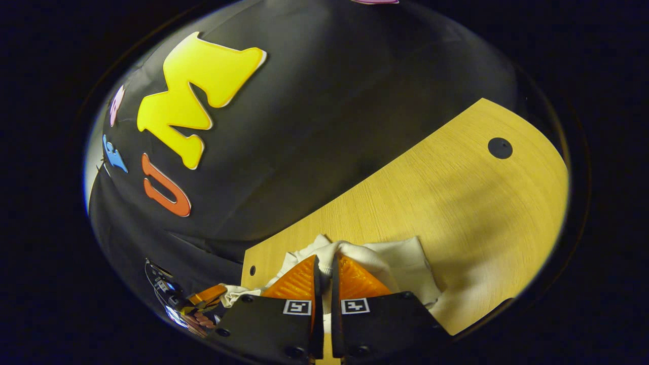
Query: Depth estimate for the spot at pixel (276, 113), please. Say it as you would aloud.
Result: Two hundred sixty-eight millimetres.
Query: Give me the depth of the spot at pixel (307, 282). Say it as you would aloud.
Result: Ninety-one millimetres.
Query: In this image, which is closer: the spot at pixel (297, 233) or the spot at pixel (424, 183)?
Result: The spot at pixel (424, 183).
Query: If you measured from the camera, would the spot at pixel (320, 180) or the spot at pixel (371, 246) be closer?
Result: The spot at pixel (371, 246).
Query: Judging from the image, how far is the spot at pixel (276, 113) from the spot at pixel (307, 282)? Say it as you would aloud.
Result: Two hundred ninety-nine millimetres.
Query: Compute the depth of the spot at pixel (439, 89) in camera coordinates. Say it as you would aloud.
Result: Two hundred twenty-seven millimetres.
Query: What's the spatial distance between the spot at pixel (297, 233) and the spot at pixel (320, 180)? Say it as you would aloud.
Result: Two hundred eleven millimetres.
